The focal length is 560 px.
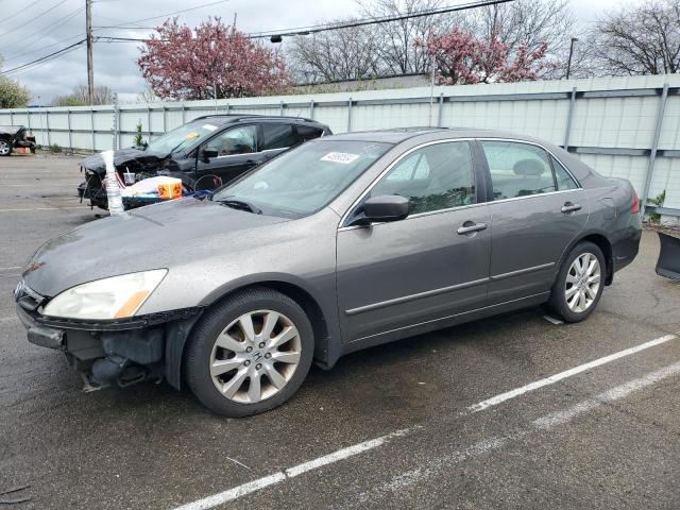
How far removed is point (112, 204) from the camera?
16.5 feet

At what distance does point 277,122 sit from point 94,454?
23.0 ft

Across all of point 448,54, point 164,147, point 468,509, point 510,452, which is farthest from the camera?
point 448,54

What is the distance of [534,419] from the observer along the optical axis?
320 cm

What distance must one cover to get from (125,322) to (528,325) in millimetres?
3323

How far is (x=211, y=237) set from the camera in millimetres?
3121

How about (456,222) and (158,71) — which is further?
(158,71)

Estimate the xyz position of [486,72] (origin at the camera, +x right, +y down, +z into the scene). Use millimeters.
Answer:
(7298, -9102, 28016)

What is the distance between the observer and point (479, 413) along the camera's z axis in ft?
10.6

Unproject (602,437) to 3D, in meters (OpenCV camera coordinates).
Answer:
(1.41, 0.98, 3.01)

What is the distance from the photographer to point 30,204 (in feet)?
37.0

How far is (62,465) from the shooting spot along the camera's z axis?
2660mm

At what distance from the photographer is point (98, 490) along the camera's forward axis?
249 cm

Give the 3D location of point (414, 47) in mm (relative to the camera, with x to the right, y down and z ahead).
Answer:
(4871, -13507, 36469)

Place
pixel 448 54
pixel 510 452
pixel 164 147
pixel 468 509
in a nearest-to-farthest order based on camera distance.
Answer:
1. pixel 468 509
2. pixel 510 452
3. pixel 164 147
4. pixel 448 54

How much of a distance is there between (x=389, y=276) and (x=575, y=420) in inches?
52.7

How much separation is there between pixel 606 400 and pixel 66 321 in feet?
10.2

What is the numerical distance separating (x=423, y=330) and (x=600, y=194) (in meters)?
2.14

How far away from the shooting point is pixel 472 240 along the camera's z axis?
3.85 meters

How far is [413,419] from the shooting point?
316cm

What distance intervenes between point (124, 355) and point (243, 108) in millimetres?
16806

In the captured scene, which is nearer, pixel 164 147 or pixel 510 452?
pixel 510 452

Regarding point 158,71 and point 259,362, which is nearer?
point 259,362
